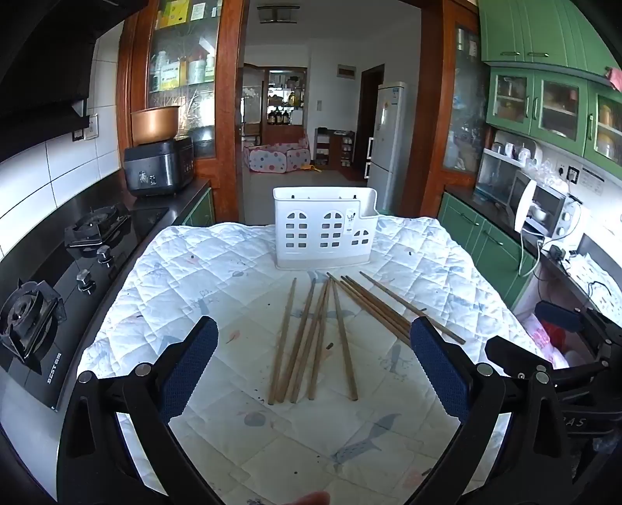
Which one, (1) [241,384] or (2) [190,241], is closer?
(1) [241,384]

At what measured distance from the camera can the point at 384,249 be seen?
0.538 m

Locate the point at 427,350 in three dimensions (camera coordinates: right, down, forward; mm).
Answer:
(50, 44, 91)

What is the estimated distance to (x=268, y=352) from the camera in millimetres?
298

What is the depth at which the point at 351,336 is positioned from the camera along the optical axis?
1.078 feet

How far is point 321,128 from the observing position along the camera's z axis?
4.077 metres

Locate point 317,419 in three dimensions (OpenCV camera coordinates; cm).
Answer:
(0.4, 18.9, 22.1)

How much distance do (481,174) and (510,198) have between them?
40.7cm

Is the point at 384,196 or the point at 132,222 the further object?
the point at 384,196

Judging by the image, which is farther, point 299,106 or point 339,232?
point 299,106

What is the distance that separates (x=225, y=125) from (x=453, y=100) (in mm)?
1298

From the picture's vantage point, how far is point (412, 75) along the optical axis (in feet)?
6.856

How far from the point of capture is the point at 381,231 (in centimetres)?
59.7

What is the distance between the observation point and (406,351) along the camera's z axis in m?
0.304

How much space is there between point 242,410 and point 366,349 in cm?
18.3

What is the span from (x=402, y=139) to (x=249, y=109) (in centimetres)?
378.1

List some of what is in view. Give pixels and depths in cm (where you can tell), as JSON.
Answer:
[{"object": "rice cooker", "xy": [159, 165], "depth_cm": 75.1}, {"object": "white quilted cloth", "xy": [241, 280], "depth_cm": 42.0}, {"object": "black gas stove", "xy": [51, 295]}, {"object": "toaster oven", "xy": [544, 206]}, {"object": "white plastic utensil holder", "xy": [325, 229], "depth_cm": 42.1}]

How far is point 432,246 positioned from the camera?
550mm
